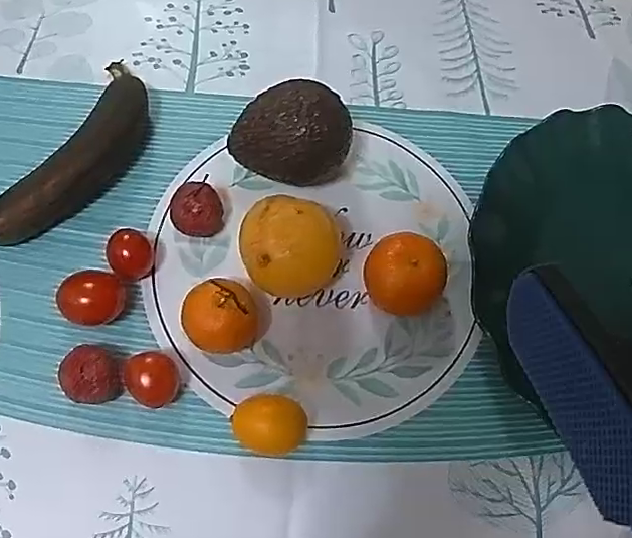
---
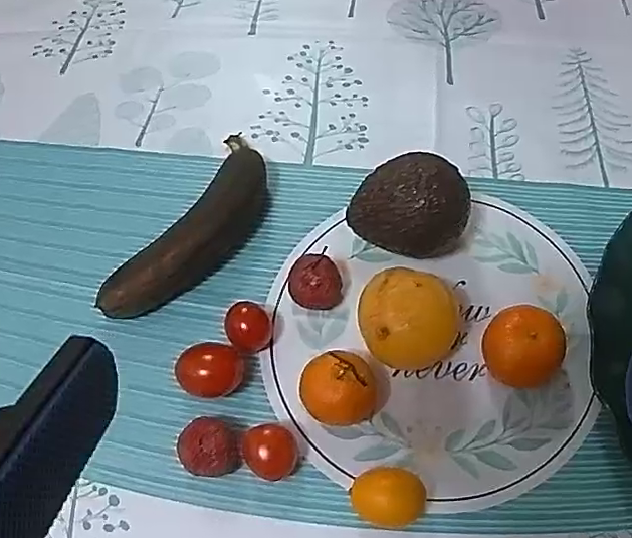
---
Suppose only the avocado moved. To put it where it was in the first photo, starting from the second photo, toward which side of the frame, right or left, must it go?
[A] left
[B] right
A

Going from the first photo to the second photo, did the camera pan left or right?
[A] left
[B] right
A

